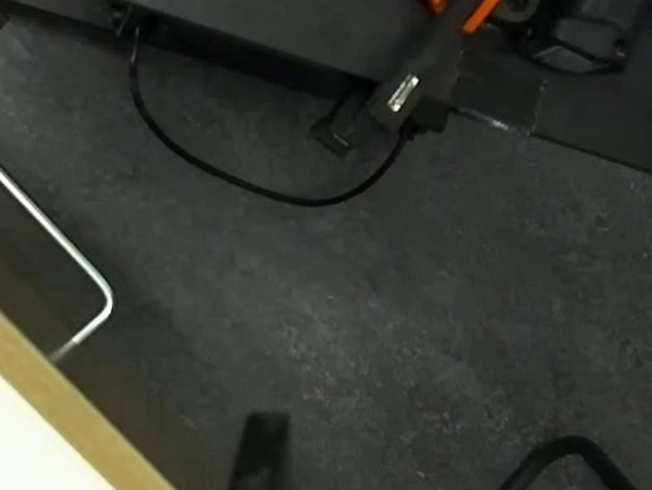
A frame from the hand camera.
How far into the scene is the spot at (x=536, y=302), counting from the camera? 49.0 inches
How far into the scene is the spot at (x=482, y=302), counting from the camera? 48.5 inches
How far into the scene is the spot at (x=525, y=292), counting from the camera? 48.8 inches
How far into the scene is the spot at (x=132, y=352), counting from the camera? 45.7 inches
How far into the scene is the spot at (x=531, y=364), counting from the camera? 49.1 inches
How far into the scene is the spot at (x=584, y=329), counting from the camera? 49.5 inches
